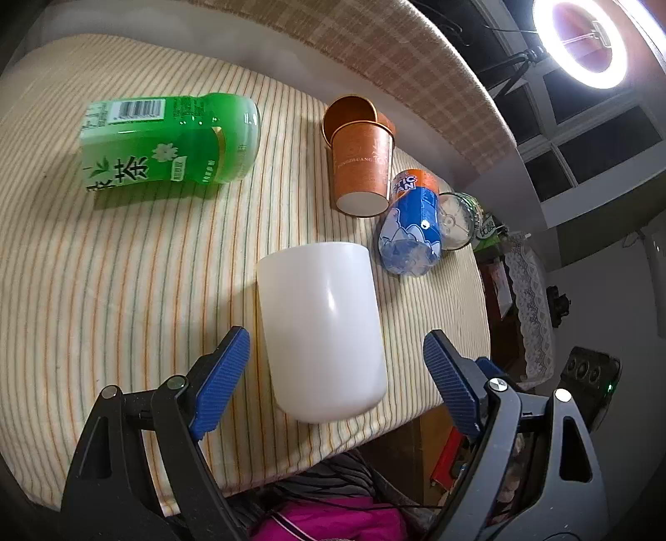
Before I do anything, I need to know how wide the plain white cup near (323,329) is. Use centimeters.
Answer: 6 centimeters
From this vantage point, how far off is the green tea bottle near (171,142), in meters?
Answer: 0.11 meters
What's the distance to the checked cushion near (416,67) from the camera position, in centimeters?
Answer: 28 centimeters
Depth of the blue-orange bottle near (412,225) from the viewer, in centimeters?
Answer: 24 centimeters
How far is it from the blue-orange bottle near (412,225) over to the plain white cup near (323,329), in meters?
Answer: 0.16 meters
